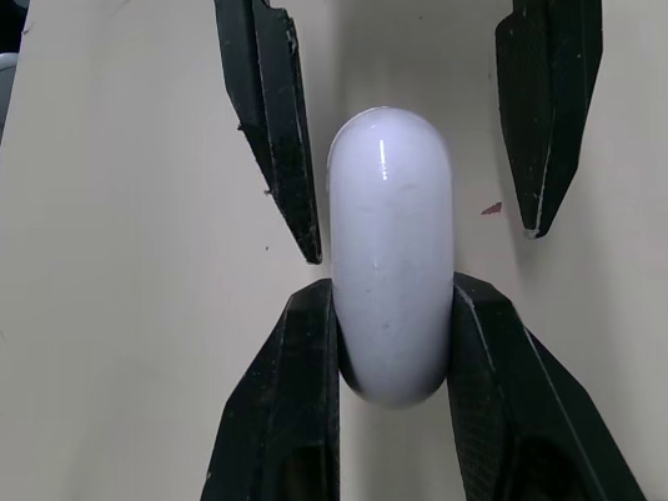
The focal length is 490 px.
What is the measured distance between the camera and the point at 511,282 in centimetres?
13.8

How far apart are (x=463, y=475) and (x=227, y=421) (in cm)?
3.9

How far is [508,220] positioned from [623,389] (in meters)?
0.056

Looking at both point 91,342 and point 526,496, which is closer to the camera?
point 526,496

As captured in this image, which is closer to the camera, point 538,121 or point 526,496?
point 526,496

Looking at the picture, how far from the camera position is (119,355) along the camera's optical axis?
0.471ft

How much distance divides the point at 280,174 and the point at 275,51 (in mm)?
25

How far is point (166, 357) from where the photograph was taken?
5.56 inches

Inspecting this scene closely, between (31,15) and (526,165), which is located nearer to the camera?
(526,165)

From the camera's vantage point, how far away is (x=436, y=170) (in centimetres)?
7.7

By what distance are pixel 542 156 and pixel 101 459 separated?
0.139m

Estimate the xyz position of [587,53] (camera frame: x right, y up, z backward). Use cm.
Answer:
(5.2, 4.1, -9.6)

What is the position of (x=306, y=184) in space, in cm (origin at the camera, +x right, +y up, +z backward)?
(-0.6, 1.4, -10.2)

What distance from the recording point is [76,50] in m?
0.178

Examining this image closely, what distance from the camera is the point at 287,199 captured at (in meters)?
0.104

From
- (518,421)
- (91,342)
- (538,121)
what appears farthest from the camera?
(91,342)

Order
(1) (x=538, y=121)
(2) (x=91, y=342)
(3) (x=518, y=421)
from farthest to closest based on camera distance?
(2) (x=91, y=342), (1) (x=538, y=121), (3) (x=518, y=421)

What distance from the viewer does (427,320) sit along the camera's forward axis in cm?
7.7

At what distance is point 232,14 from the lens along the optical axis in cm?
9.6

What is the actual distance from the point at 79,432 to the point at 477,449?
119 millimetres

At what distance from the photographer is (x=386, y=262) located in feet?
0.246

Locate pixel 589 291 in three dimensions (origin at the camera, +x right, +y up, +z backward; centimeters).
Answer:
(7.3, -1.2, -13.5)
